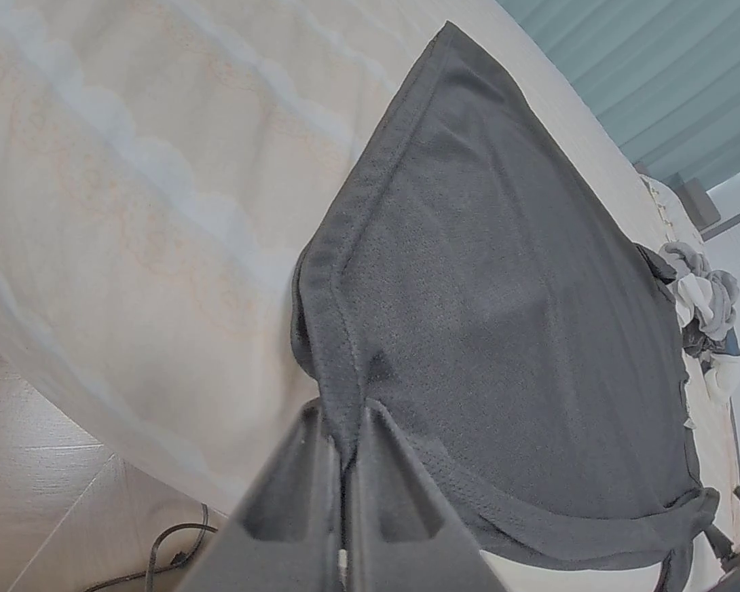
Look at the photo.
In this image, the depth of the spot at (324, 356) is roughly 9.7 centimetres.
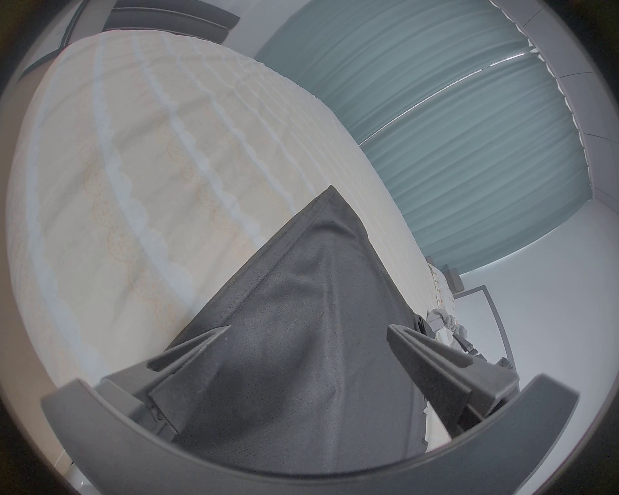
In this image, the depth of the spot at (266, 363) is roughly 10.8 centimetres.
